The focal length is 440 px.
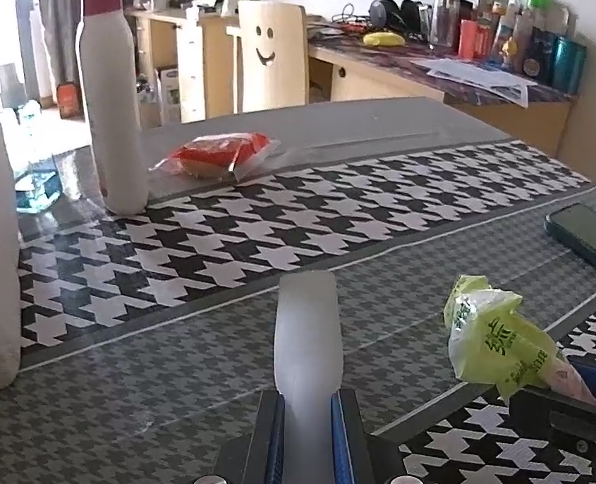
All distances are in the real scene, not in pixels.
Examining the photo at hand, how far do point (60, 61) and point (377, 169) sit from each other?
3468 mm

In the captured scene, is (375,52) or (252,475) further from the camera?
(375,52)

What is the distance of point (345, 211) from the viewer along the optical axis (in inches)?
12.52

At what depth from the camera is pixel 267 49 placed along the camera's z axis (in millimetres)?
1109

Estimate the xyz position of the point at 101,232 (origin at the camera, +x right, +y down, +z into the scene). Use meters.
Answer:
(-0.138, -0.009, 0.285)

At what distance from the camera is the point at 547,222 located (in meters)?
0.311

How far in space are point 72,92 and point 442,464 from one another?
11.068ft

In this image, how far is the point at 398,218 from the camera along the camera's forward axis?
31.6 cm

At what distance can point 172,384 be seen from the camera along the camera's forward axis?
18.5 cm

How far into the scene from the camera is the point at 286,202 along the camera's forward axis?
32.5cm

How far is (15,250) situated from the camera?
9.64 inches

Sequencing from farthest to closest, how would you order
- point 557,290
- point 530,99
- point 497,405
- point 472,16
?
point 472,16 > point 530,99 > point 557,290 > point 497,405

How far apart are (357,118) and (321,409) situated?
432 millimetres

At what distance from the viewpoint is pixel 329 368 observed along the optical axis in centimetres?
13.6

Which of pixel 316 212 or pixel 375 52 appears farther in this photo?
pixel 375 52

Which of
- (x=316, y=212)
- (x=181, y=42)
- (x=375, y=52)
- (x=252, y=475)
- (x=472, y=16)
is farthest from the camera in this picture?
(x=181, y=42)

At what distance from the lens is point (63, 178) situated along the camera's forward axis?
1.169 ft

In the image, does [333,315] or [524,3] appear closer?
[333,315]

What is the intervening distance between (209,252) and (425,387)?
6.04 inches

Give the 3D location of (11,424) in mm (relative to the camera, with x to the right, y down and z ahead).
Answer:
(-135, 80, 157)

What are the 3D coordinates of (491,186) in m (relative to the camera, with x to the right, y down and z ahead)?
(0.180, -0.055, 0.378)

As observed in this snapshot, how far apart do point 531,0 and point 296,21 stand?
65.1 cm

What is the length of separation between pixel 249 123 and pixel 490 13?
980 millimetres
